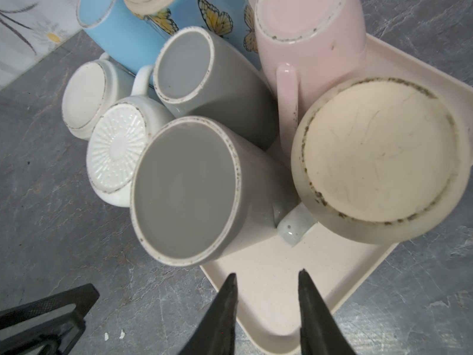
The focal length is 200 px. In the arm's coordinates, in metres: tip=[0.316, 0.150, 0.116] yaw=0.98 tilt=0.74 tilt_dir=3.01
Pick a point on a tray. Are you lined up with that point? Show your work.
Tray: pixel (330, 264)
Going straight down, the gripper lands at: (307, 250)
Error right in the picture ≈ 0.021 m
Error up in the picture ≈ -0.010 m
Picture right, in the arm's axes = (cos(yaw), sin(yaw)) = (cos(0.98), sin(0.98)) = (0.557, 0.830)
Picture up, in the arm's axes = (-sin(yaw), cos(yaw)) = (-0.830, 0.557)
Move = error right × picture right + error up × picture up = 0.021 × (0.557, 0.830) + (-0.010) × (-0.830, 0.557) = (0.020, 0.012) m
Target = tip + move = (0.316, 0.150) + (0.020, 0.012) = (0.336, 0.162) m
Distance to move = √(0.020² + 0.012²) = 0.023 m
Lined up (within 0.02 m)? 0.023 ≥ 0.02, so no
